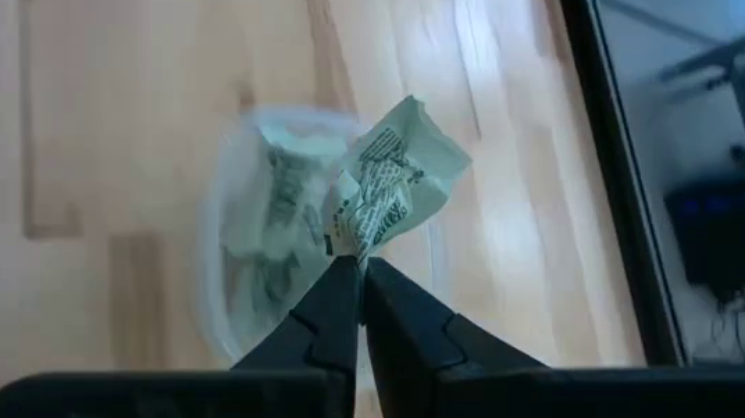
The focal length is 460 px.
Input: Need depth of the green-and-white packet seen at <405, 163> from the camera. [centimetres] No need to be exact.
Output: about 12 centimetres
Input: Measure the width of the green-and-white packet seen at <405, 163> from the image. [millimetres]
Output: about 25 millimetres
